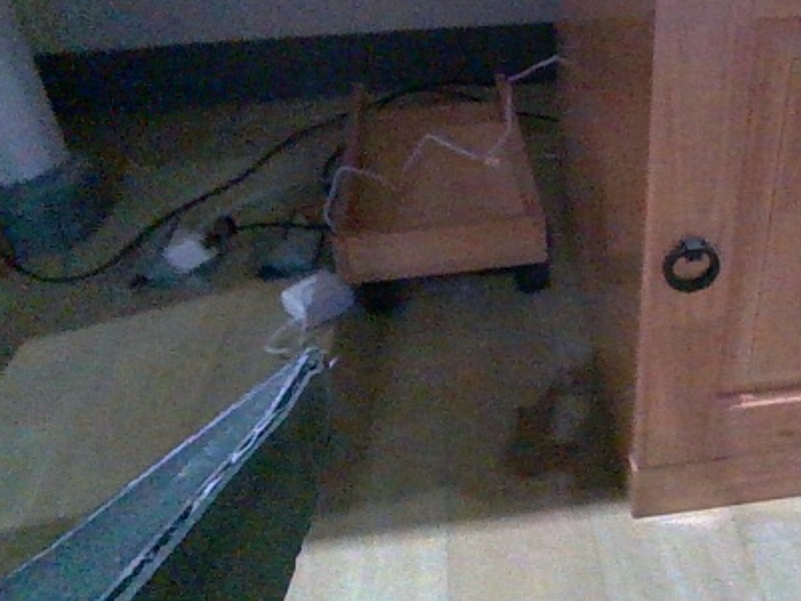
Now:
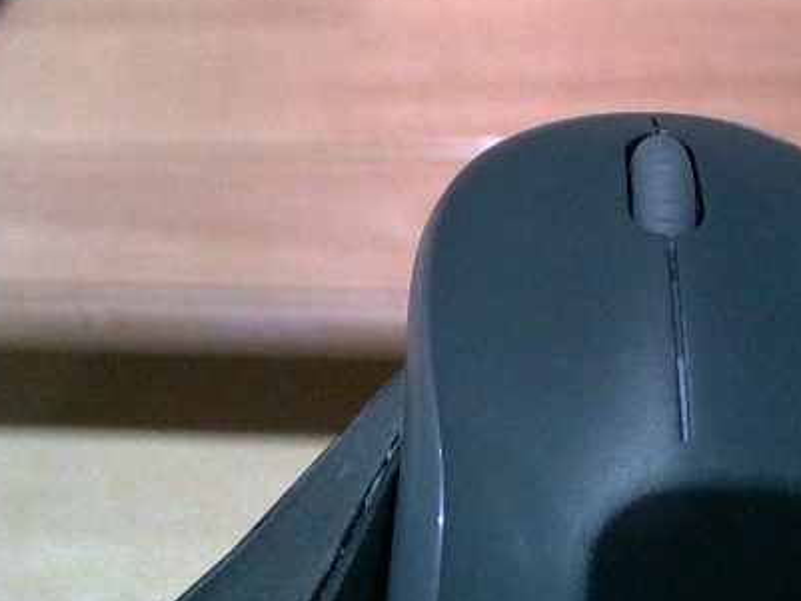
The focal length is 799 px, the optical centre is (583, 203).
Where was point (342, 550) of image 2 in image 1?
on the gripper
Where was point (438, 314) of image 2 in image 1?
moved
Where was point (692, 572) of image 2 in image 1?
out of view
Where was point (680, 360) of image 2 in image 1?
out of view
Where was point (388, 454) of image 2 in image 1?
on the gripper
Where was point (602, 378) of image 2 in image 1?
out of view
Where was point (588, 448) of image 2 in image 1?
out of view
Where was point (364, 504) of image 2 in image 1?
on the gripper
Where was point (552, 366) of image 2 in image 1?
out of view
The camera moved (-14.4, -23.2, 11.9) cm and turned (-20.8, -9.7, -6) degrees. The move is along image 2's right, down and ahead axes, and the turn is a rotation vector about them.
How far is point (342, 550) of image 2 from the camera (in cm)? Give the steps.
Same point in image 1: it moves with the camera, so can't triangulate
Depth by eye ≈ 6.6 cm
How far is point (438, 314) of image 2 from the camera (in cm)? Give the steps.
Same point in image 1: it moved, so can't triangulate
Depth by eye ≈ 8.0 cm
